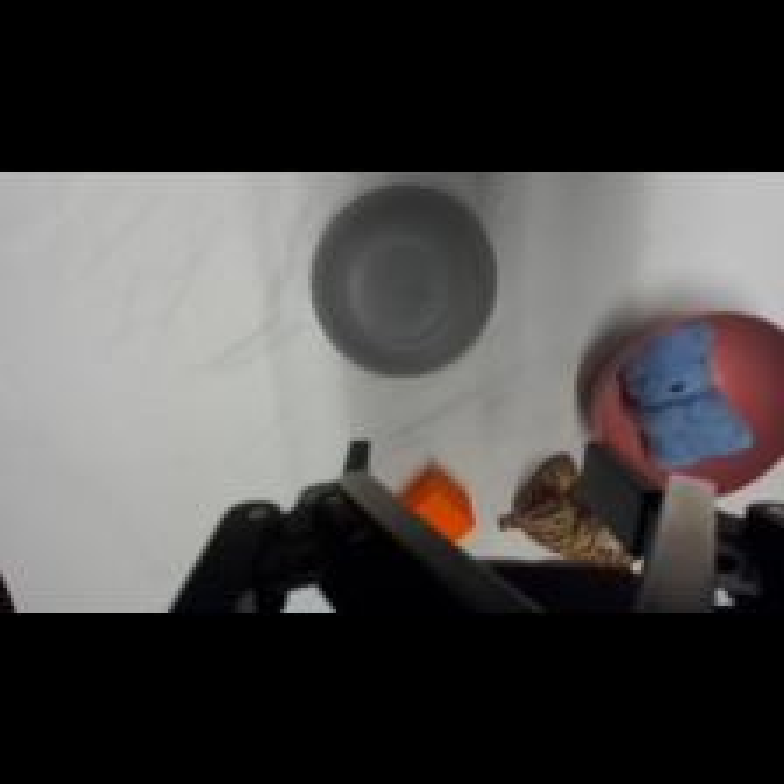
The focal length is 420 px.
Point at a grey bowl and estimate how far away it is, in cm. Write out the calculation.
Pixel: (404, 285)
Edge pixels: (313, 281), (495, 281)
Size in the image = 495 - 313 = 182 px
Physical size ≈ 15.8 cm
Distance = focal length × physical size / size in the image = 420 × 15.8 / 182 = 36.5 cm
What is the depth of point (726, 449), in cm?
38.3
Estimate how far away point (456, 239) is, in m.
0.351
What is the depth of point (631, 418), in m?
0.423
